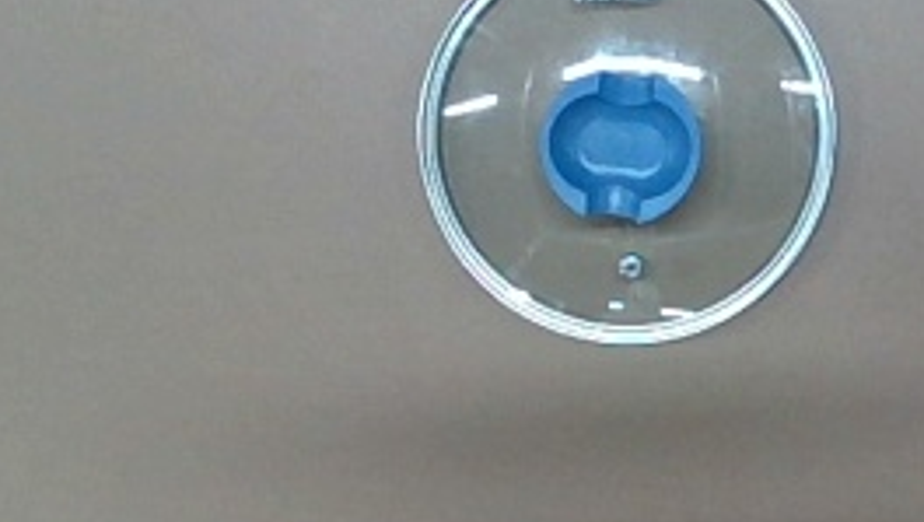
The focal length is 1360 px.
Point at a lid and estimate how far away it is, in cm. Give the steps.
Position in the image: (631, 148)
Edge pixels: (421, 134), (834, 134)
Size in pixels = 834 - 421 = 413 px
Actual size ≈ 17.0 cm
Distance = focal length × actual size / size in pixels = 1360 × 17.0 / 413 = 56.0 cm
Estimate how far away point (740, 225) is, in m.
0.56
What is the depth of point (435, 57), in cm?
55.8
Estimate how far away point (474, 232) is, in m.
0.57
